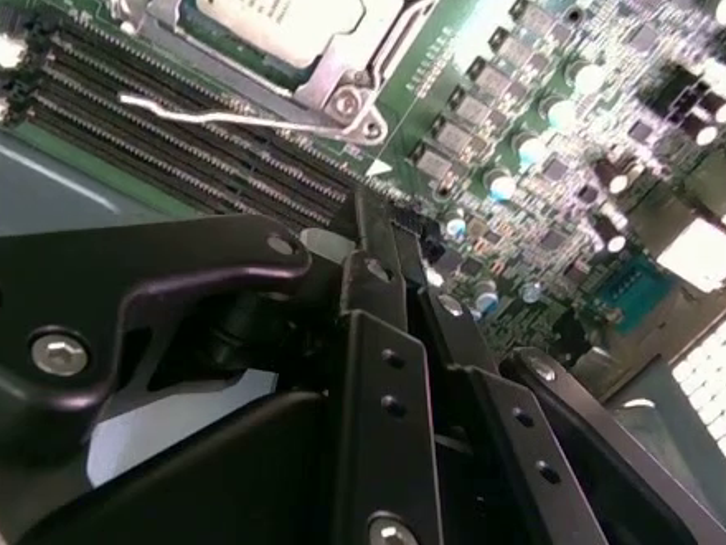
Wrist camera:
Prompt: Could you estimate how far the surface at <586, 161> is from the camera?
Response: Maybe 21.6 centimetres.

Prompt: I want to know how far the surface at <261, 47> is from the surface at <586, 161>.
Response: Roughly 11.0 centimetres in a straight line.

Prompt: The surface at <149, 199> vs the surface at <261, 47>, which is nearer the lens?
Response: The surface at <261, 47>, it seems.

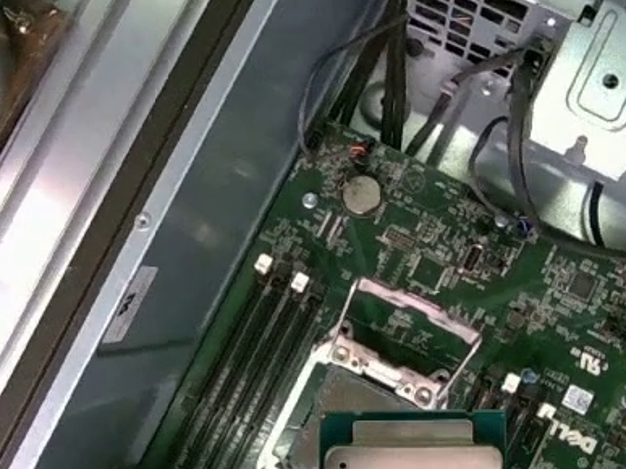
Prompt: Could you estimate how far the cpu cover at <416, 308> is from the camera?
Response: Maybe 32.7 centimetres.

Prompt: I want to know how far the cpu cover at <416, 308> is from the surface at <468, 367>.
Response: Roughly 4.0 centimetres in a straight line.

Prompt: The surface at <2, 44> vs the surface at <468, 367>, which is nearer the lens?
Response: The surface at <468, 367>, it seems.

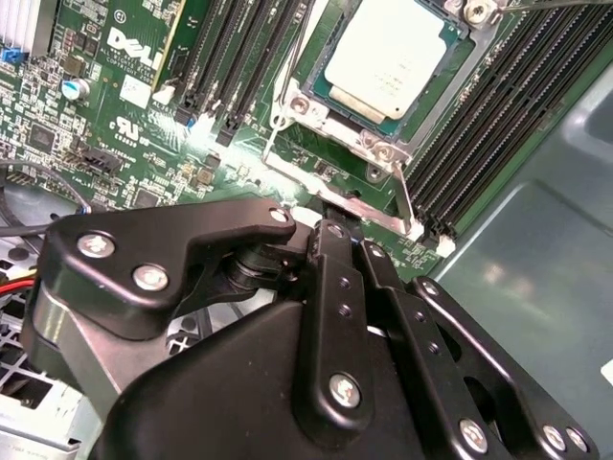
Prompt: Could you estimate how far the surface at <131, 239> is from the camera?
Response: Maybe 7.6 centimetres.

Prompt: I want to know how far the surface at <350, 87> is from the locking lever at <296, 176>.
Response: Roughly 5.1 centimetres in a straight line.

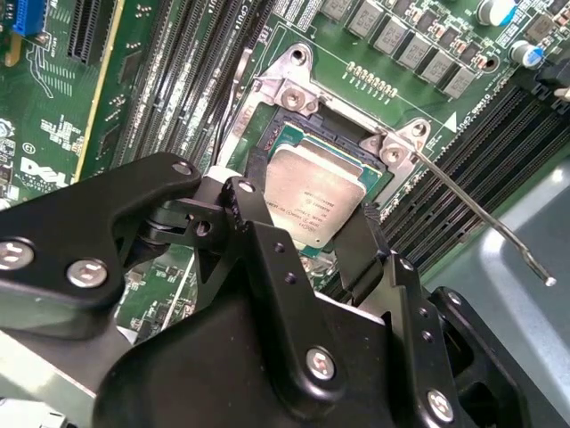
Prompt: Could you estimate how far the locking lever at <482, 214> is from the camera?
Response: Maybe 10.6 centimetres.

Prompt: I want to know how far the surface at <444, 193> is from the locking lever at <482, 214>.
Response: Roughly 5.1 centimetres in a straight line.

